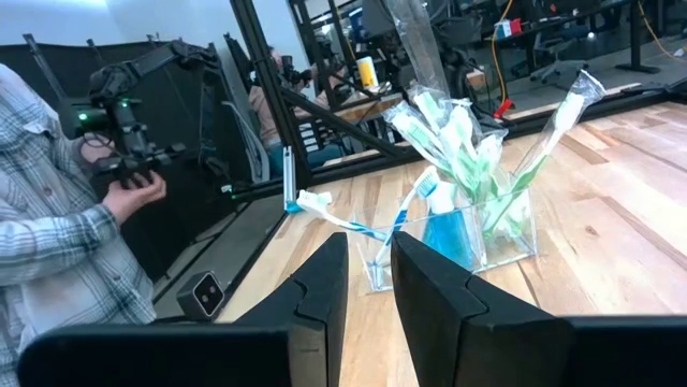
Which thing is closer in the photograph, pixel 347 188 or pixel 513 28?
pixel 347 188

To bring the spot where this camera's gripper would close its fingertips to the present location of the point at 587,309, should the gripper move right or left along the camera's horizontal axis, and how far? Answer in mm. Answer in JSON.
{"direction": "right", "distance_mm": 193}

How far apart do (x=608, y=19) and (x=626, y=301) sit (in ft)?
17.14

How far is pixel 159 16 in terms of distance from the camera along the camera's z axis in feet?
10.97

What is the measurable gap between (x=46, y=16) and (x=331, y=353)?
3545 mm

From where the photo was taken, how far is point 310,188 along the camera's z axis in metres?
0.82

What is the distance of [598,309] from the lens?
0.939 feet

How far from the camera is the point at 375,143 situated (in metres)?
0.77

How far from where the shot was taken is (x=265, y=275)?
507mm

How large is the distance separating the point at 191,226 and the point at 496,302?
11.348 feet

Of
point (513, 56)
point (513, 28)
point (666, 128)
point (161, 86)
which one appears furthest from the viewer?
point (513, 56)

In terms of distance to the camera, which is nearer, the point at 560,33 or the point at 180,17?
the point at 180,17

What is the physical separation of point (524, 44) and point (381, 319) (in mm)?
4812

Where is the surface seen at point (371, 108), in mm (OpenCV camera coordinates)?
(146, -425, 1749)

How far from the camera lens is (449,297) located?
0.07 metres

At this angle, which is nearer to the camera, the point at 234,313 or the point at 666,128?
the point at 234,313

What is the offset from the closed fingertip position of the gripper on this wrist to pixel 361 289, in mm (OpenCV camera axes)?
(11, 93, 300)

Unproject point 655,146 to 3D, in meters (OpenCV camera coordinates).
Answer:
(0.448, -0.067, 0.498)

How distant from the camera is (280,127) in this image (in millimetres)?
784

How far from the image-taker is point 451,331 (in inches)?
2.60

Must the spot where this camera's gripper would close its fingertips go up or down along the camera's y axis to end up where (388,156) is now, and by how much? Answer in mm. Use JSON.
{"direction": "up", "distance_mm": 101}

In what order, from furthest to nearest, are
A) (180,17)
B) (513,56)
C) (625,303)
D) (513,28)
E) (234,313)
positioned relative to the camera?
1. (513,56)
2. (513,28)
3. (180,17)
4. (234,313)
5. (625,303)

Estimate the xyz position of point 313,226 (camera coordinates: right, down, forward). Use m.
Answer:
(-0.050, 0.057, 0.616)

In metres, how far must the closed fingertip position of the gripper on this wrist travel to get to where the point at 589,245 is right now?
0.35

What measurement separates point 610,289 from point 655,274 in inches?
1.60

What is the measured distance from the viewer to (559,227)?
0.40 meters

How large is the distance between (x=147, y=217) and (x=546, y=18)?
4.40m
